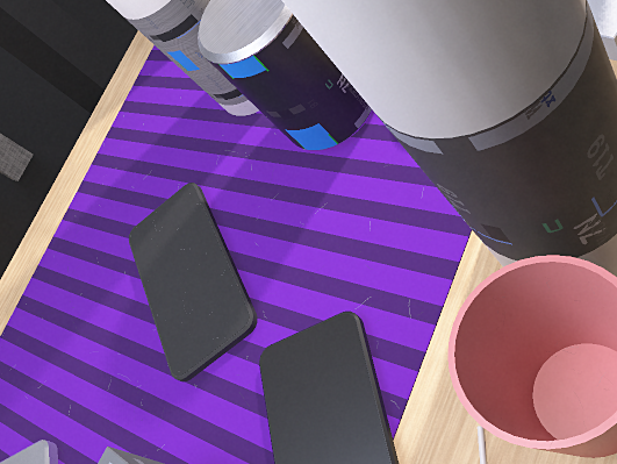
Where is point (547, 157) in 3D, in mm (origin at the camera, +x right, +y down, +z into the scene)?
(90, -28, 285)

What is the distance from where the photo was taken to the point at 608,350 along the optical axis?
14.22 inches

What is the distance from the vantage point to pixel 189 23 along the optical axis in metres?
0.495

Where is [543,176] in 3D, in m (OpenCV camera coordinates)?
(0.091, -0.022, 0.294)

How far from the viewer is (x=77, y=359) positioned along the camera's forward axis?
0.556 meters

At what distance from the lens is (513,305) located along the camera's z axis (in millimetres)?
341

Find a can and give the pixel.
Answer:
(279, 64)

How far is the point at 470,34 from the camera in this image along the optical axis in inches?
8.98

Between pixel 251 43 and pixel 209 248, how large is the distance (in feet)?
0.509

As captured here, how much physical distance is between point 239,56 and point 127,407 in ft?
0.808

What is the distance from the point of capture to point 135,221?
0.591 metres

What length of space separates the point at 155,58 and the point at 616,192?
0.463 meters

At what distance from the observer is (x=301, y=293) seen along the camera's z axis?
47.5cm

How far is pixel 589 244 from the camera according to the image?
343mm

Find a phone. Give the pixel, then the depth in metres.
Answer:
(191, 283), 0.517 metres
